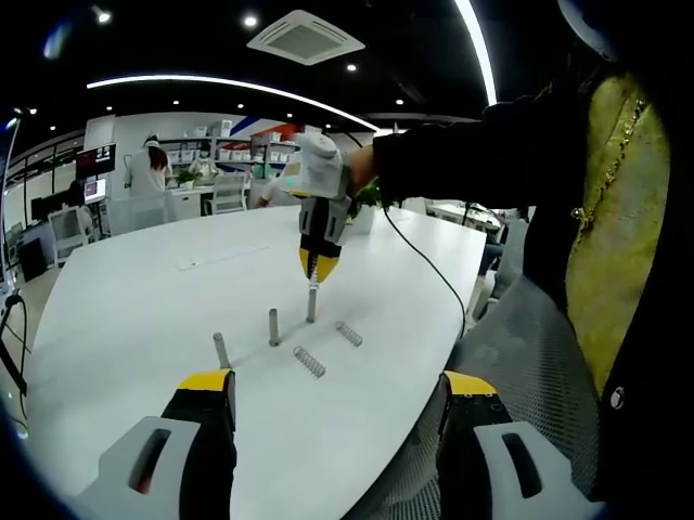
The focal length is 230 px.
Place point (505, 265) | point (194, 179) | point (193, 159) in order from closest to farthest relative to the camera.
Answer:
point (505, 265), point (194, 179), point (193, 159)

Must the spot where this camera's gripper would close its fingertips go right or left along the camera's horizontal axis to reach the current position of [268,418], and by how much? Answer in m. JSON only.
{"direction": "left", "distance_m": 0.084}

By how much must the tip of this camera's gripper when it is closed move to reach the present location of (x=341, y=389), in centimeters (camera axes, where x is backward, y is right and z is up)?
(-14.2, -0.5, -9.1)

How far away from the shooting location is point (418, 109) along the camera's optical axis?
4086 mm

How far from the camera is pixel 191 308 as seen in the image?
1.168ft

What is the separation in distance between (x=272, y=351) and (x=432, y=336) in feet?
0.884

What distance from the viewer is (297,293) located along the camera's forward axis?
18.30 inches

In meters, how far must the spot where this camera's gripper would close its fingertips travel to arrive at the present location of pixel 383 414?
0.164

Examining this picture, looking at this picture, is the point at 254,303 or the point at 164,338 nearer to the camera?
the point at 164,338

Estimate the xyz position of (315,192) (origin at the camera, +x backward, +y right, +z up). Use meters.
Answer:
(-0.253, -0.031, 0.089)

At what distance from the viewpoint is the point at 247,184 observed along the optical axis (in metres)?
3.116

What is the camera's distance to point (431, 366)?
306 mm

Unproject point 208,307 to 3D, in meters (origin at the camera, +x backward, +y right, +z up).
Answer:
(-0.370, -0.245, -0.070)

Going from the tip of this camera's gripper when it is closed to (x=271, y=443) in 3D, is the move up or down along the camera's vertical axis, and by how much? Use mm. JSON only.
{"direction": "down", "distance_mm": 118}

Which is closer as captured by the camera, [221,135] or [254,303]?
[254,303]

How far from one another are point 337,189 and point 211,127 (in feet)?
19.556

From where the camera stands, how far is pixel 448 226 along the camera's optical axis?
1.547m

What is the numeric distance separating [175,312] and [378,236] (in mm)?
815

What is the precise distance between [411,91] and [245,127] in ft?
13.536

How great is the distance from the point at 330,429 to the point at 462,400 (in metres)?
0.183

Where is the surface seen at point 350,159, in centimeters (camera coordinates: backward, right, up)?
(-28.9, 1.2, 15.0)

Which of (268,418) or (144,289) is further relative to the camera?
(144,289)

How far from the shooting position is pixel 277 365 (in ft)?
0.918

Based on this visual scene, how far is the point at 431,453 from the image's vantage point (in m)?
0.174

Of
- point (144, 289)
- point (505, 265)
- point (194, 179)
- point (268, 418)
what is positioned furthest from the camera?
point (194, 179)

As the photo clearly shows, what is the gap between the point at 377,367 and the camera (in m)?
0.299

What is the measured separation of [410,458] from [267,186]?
2.159 metres
